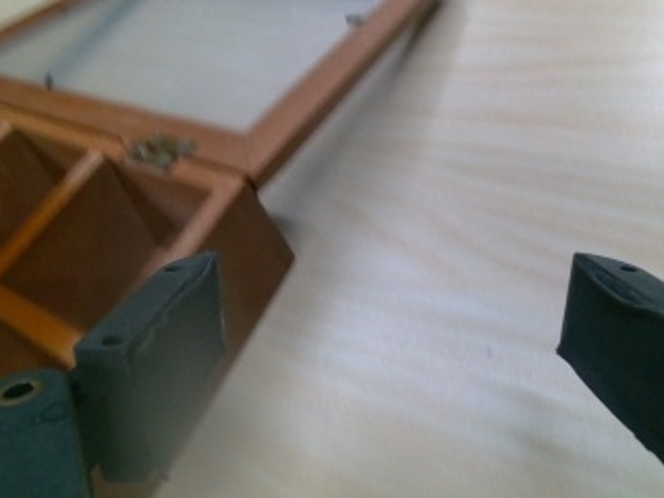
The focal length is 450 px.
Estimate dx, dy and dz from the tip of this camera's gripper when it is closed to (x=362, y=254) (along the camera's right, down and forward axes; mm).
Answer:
(-2, -4, 68)

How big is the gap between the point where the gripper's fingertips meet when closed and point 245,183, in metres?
0.063

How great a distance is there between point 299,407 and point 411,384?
0.039 meters

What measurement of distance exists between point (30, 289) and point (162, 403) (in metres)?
0.117

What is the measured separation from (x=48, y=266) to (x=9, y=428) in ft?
0.420

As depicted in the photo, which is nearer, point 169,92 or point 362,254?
point 362,254

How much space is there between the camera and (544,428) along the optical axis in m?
0.132

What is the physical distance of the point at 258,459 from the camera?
0.151 metres

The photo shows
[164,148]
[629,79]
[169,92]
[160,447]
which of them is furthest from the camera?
[169,92]

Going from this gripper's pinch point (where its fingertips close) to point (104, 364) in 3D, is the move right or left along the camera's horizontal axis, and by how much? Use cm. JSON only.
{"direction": "left", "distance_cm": 4.5}

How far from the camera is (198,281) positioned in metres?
0.086

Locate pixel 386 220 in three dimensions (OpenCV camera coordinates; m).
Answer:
(0.023, -0.011, 0.184)

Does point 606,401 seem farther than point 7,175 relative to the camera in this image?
No

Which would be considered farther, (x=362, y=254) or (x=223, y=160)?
(x=362, y=254)

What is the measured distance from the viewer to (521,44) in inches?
8.46

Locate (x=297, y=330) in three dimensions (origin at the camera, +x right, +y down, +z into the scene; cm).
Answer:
(-1.3, 3.1, 17.1)

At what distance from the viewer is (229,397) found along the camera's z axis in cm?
16.5

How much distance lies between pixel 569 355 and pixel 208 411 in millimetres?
125

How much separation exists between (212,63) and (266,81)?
47mm

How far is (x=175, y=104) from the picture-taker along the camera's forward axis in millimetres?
264

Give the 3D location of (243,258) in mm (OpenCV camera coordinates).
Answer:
(-31, 3, 159)

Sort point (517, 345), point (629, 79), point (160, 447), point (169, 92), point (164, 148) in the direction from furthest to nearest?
point (169, 92), point (629, 79), point (164, 148), point (517, 345), point (160, 447)

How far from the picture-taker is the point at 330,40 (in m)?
0.257

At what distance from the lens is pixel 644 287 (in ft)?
0.245

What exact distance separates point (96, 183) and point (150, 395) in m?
0.128

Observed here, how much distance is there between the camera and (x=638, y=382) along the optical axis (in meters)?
0.072

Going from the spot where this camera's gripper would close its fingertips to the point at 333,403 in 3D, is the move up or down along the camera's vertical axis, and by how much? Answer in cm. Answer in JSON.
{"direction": "down", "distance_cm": 4.6}
